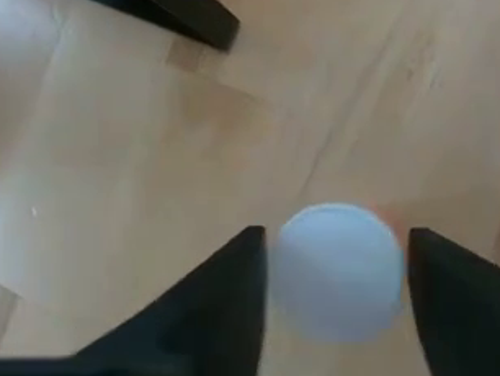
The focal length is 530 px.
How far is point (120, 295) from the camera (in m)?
0.176
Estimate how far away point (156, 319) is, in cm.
6.7
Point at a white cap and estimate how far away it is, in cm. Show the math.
Position in the image: (335, 257)
Endpoints: (337, 203), (337, 340)
Span in pixels = 340 - 203 = 137 px
Actual span ≈ 2.6 cm
Distance = focal length · actual span / span in pixels = 530 · 2.6 / 137 = 10.1 cm
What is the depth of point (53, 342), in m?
0.182
